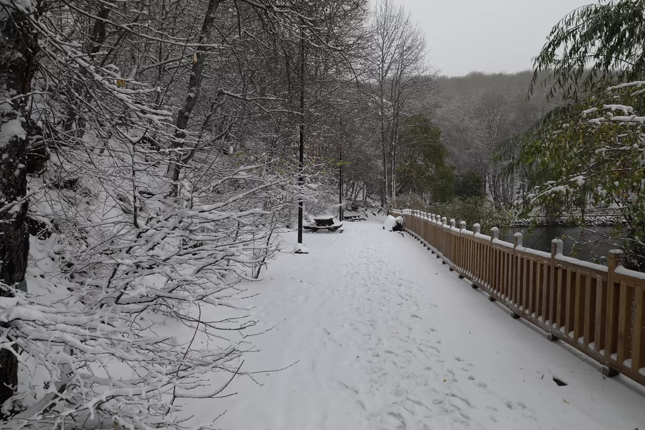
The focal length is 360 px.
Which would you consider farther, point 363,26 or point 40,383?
point 363,26

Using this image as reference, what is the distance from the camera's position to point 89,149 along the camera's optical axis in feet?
9.87

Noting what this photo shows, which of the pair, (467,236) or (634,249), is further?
(467,236)

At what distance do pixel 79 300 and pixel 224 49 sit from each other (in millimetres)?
4992

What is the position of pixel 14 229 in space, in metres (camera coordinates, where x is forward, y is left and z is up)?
(2.29, 1.92, -0.09)

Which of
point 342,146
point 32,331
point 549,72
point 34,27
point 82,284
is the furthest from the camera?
point 342,146

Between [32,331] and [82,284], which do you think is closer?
[32,331]

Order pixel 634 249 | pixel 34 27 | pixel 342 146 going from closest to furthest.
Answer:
pixel 34 27, pixel 634 249, pixel 342 146

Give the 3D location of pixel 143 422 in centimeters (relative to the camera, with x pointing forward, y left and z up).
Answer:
(188, 91, -106)

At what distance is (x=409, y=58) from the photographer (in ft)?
83.9

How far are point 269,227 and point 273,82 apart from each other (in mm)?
4320

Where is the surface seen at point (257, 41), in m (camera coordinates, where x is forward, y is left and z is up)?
(5.26, 0.94, 2.50)

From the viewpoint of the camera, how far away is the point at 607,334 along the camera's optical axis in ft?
10.3

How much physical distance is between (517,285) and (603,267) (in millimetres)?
1586

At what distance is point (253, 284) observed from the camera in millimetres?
6673

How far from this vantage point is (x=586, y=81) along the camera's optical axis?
630 centimetres

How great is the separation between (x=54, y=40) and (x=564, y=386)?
444 cm

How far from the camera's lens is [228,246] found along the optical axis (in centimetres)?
225

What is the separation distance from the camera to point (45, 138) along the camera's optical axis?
8.46 ft

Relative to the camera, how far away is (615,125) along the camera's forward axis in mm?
2850

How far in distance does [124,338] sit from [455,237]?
24.3ft

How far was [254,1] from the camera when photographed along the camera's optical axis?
4.94 m

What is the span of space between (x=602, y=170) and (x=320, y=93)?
36.6ft
